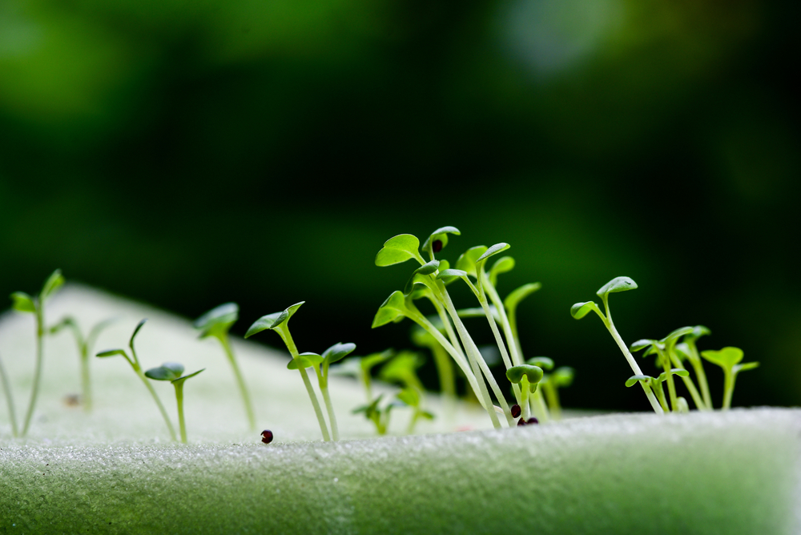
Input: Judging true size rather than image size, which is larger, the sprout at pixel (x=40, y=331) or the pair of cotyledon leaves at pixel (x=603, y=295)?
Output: The sprout
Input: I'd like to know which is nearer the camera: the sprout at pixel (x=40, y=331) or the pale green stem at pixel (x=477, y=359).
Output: The pale green stem
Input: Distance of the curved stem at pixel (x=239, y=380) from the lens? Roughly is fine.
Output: 16 cm
